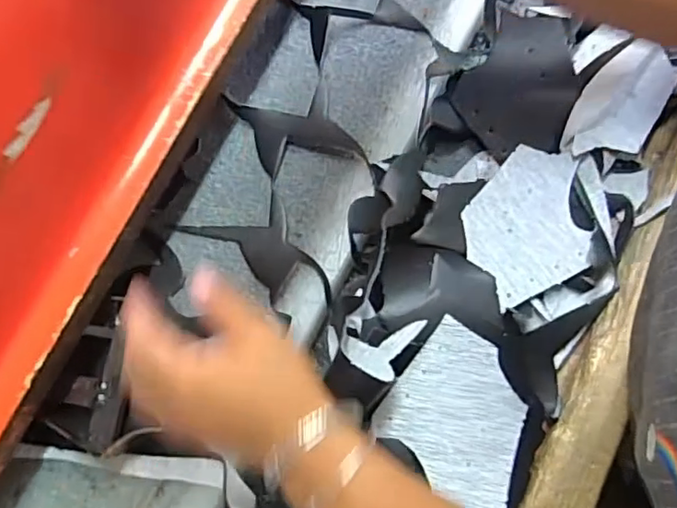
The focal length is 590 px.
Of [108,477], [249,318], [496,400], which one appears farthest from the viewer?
[108,477]

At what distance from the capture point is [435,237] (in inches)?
18.54

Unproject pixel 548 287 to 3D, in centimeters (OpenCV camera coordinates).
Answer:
(16.1, 2.5, 44.1)

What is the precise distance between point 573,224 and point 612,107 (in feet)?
0.352

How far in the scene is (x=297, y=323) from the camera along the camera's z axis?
1.505 ft

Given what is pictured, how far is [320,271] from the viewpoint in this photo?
0.473 meters

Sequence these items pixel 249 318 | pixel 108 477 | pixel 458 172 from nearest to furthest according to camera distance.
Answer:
pixel 249 318
pixel 108 477
pixel 458 172

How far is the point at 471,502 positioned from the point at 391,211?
0.732 ft

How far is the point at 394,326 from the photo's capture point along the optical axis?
0.433m

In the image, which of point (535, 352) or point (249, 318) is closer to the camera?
point (249, 318)

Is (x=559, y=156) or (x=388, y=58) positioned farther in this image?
(x=388, y=58)

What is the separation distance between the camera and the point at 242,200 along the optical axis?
50.0 cm

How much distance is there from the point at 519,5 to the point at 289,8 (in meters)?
0.207

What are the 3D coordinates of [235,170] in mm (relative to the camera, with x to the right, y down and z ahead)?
(-86, -70, 509)

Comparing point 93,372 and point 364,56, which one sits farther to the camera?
point 364,56

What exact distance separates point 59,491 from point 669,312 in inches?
17.34

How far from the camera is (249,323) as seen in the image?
0.348 metres

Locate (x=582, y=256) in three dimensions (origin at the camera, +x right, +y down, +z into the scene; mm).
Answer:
(187, 2, 441)

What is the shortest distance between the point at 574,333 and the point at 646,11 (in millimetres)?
224

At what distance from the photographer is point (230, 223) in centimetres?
49.8

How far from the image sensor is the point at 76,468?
18.05 inches

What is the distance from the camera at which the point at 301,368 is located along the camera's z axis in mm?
336

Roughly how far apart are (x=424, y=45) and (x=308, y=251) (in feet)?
0.668
